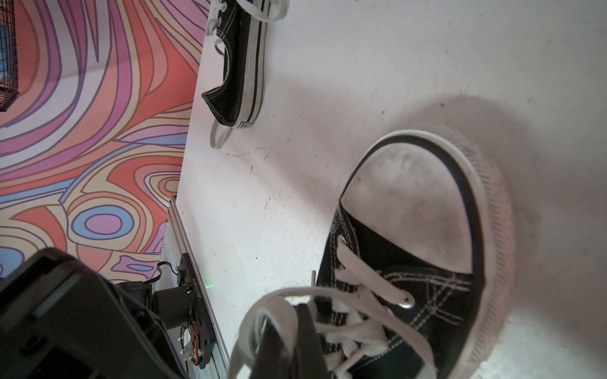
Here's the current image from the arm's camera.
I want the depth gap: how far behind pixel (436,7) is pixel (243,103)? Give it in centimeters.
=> 13.0
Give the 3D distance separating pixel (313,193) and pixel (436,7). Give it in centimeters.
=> 14.0
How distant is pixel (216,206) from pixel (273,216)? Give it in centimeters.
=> 16.5
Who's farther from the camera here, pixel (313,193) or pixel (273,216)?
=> pixel (273,216)
